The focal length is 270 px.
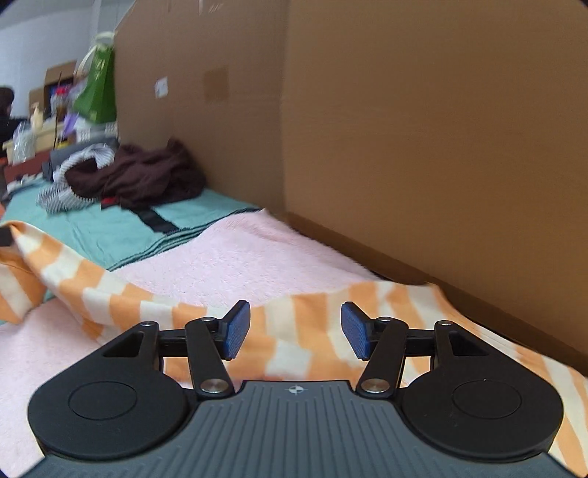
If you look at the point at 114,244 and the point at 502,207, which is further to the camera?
the point at 114,244

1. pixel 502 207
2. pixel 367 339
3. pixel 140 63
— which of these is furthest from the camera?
pixel 140 63

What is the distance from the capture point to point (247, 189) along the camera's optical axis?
16.55 inches

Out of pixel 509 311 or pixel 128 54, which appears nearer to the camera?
pixel 509 311

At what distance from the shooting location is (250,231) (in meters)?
0.340

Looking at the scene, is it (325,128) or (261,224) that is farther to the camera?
(261,224)

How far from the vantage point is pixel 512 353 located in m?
0.154

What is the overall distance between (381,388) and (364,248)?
9.56 inches

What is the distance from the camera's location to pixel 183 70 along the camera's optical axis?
1.356 feet

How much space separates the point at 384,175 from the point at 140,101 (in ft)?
2.148

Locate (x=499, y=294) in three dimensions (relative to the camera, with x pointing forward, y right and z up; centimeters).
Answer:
(20.9, 19.6, -5.6)

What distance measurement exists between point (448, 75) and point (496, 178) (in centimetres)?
9.5

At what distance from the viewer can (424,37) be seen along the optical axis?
0.547 feet

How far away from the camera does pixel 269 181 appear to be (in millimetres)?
383

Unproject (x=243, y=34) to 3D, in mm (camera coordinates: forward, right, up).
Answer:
(295, -75, 277)

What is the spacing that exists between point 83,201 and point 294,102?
1.594 feet

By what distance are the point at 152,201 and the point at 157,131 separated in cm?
24.4

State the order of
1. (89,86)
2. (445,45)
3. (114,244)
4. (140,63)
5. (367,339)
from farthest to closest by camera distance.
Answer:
(89,86)
(140,63)
(114,244)
(445,45)
(367,339)

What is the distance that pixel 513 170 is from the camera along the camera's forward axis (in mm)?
167

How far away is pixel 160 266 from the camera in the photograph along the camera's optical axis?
27.0cm

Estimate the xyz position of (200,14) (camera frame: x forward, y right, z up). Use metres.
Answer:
(0.325, -0.165, 0.373)

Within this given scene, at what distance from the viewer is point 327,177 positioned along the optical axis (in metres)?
0.294

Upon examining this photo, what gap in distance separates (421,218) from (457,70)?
0.141 m
